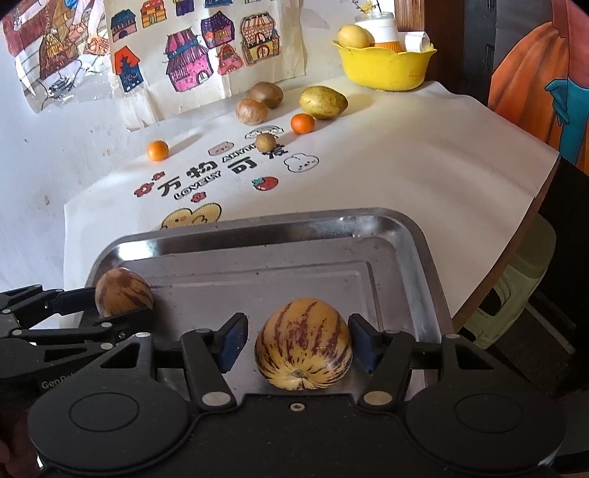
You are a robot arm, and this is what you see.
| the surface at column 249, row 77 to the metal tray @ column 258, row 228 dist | 37.6 centimeters |
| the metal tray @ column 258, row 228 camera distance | 22.6 centimeters |
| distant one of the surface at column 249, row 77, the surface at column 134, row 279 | the surface at column 249, row 77 |
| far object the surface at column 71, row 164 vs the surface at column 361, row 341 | the surface at column 71, row 164 |
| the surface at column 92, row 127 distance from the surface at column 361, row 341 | 49.6 centimeters |
